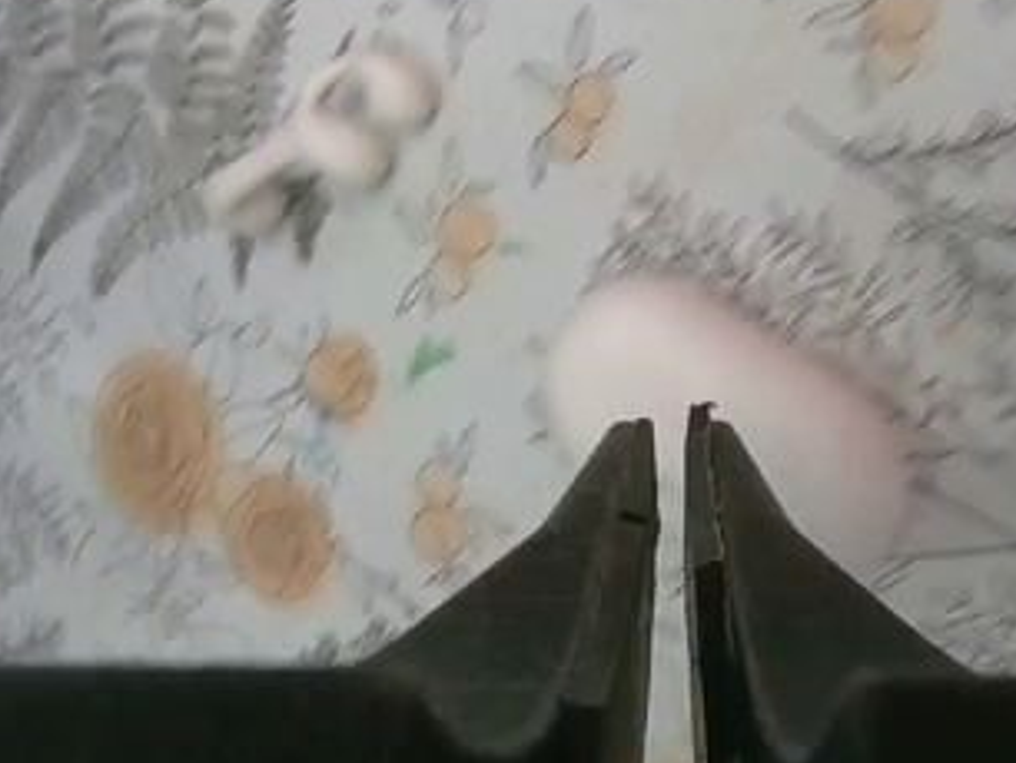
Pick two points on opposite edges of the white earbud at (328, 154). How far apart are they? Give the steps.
True span ≈ 2.0 cm
Opposite edges: (290, 116), (363, 189)
Apparent span = sqrt((363 - 290)^2 + (189 - 116)^2) = 103 px
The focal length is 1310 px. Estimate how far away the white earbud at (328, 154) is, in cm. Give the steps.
Distance from the camera = focal length * true span / apparent span = 1310 * 2.0 / 103 = 25.4 cm
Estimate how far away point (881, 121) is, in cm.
22.0
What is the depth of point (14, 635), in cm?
31.9
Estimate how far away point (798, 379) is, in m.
0.219
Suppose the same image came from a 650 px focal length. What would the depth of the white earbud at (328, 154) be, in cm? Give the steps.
Distance from the camera = focal length * true span / apparent span = 650 * 2.0 / 103 = 12.6 cm
